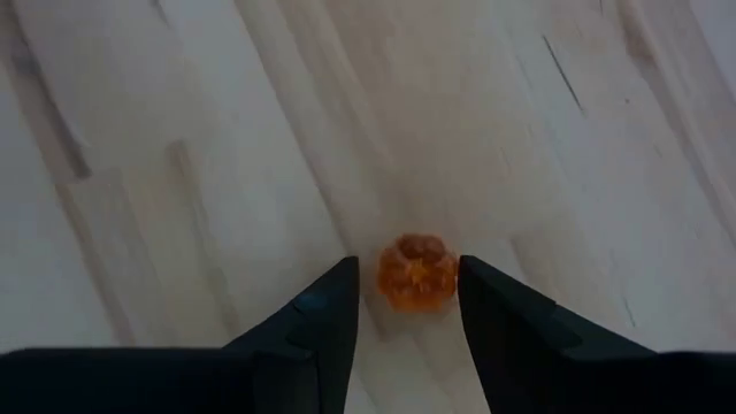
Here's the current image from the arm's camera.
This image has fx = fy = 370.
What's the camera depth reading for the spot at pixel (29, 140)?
approximately 111 mm
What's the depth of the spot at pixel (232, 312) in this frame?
approximately 113 mm
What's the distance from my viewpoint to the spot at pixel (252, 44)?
approximately 115 mm
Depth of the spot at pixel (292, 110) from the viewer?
approximately 115 mm
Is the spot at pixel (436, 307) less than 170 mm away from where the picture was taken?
yes
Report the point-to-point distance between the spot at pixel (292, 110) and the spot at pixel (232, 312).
approximately 64 mm
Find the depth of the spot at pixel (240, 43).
approximately 115 mm
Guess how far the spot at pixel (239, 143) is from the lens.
approximately 114 mm
